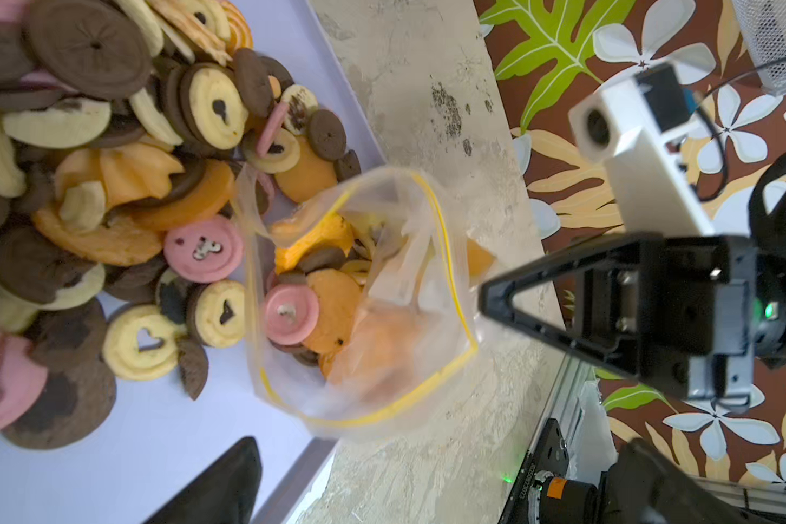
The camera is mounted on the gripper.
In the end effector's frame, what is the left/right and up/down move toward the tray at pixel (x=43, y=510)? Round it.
It's 14 centimetres left and 5 centimetres down in the gripper's frame.
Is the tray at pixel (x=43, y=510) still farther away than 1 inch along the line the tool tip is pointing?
No
